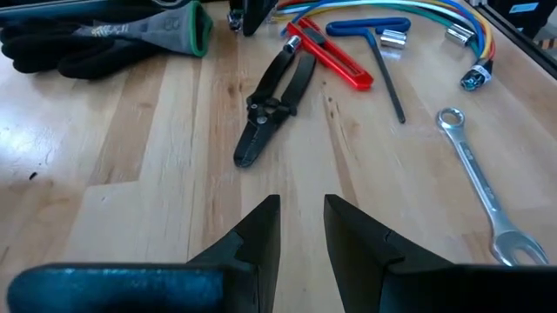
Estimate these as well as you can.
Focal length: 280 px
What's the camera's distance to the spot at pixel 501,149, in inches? Close to 9.1 in.
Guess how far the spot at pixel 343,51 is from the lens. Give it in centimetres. I'd estimate 31.0 cm.
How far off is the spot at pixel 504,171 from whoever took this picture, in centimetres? Estimated at 21.8 cm.
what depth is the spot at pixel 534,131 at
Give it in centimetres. I'd say 24.0 cm.
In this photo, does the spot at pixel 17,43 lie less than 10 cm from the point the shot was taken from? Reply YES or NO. NO.
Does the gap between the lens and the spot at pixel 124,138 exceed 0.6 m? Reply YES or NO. NO.
